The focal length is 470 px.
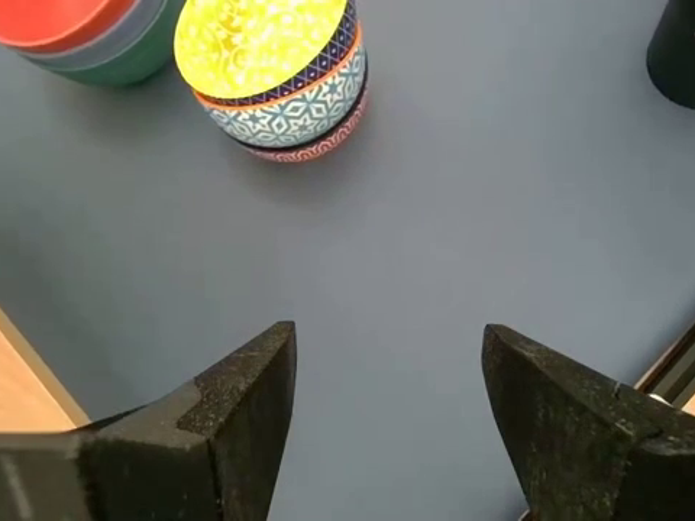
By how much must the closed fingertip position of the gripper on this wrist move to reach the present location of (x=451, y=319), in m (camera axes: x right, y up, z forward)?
(0.064, -0.023, 0.231)

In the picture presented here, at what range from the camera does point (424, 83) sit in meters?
0.37

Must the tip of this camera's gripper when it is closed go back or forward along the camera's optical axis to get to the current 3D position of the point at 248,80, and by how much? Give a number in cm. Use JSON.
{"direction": "forward", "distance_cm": 17.0}

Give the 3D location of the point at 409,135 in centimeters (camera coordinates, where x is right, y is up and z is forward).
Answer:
(4.8, 9.7, 36.7)

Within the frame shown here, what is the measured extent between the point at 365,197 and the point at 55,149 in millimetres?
276

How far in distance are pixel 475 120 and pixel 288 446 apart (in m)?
0.28

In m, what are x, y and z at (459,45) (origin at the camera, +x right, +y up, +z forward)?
(0.089, 0.171, 0.373)

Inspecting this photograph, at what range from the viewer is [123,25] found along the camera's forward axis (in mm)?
330

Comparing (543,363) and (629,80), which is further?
(629,80)

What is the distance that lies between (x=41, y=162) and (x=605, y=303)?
47.0 cm

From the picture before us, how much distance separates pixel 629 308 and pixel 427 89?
220 mm

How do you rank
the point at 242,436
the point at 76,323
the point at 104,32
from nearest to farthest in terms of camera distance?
the point at 242,436
the point at 104,32
the point at 76,323

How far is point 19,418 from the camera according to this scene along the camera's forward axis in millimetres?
208

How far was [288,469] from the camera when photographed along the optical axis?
0.34 metres

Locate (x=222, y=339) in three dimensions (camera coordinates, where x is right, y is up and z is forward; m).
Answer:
(-0.096, -0.060, 0.360)

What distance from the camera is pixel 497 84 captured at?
0.36 m

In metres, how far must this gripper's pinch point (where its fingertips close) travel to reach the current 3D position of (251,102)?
0.22

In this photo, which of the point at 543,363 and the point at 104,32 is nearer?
the point at 543,363

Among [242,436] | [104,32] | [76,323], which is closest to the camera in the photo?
[242,436]

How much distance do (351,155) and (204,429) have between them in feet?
1.07

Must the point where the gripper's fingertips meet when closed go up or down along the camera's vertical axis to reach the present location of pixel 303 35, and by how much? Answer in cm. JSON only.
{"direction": "up", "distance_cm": 15.0}

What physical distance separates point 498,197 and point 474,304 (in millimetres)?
82

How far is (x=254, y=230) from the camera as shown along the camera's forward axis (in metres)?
0.37

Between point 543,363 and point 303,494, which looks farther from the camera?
point 303,494

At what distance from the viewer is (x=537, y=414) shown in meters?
0.08

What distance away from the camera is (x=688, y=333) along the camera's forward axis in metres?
0.32

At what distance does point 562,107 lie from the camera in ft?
1.16
